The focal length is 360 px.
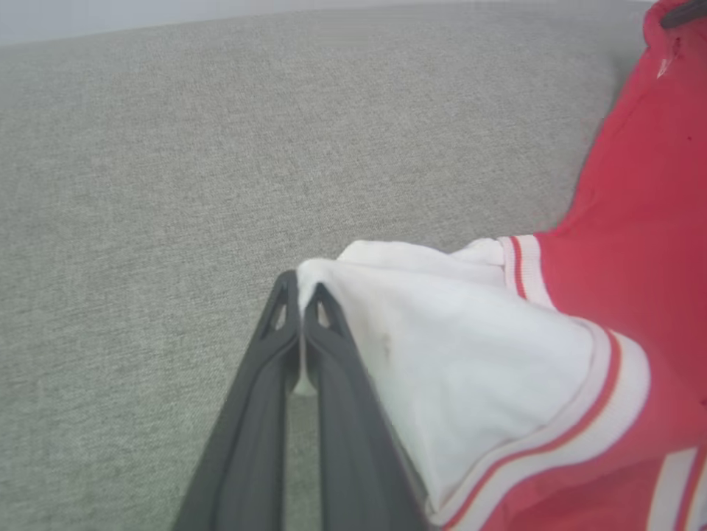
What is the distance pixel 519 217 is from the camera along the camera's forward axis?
0.200 m

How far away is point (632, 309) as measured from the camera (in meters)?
0.166

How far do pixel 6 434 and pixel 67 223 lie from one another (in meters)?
0.095

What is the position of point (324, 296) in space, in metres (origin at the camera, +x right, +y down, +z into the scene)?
(-0.007, 0.008, 0.090)

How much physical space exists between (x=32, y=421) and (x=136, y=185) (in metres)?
0.117

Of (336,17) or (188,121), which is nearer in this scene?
(188,121)

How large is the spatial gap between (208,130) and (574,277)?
210 mm

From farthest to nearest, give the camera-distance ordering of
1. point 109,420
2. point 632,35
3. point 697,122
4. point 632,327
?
point 632,35 > point 697,122 > point 632,327 > point 109,420

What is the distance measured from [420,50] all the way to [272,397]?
30.6cm

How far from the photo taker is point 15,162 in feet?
0.592

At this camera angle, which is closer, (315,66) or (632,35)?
(315,66)

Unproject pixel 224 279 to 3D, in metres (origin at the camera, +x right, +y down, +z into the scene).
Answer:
(-0.058, 0.006, 0.158)

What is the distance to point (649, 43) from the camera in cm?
28.2

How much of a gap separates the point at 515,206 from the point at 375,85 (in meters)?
0.129

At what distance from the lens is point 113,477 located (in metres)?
0.117

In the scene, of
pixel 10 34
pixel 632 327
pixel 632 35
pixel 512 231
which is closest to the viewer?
pixel 632 327

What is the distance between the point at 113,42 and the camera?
0.873ft

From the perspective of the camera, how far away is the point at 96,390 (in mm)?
129

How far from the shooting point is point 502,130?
23.8cm

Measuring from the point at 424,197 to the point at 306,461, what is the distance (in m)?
0.139

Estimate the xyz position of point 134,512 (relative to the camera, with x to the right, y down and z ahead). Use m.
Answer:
(-0.074, 0.084, 0.114)

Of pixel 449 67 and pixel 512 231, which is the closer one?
pixel 512 231

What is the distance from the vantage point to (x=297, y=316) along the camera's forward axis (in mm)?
84
